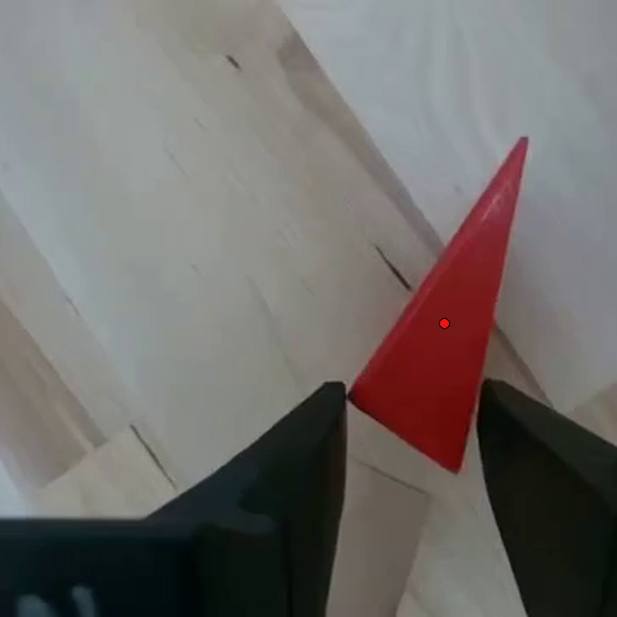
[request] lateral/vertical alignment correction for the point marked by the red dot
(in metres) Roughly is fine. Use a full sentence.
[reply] To line the gripper up with the point marked by the red dot, it should move 0.00 meters right and 0.02 meters up.
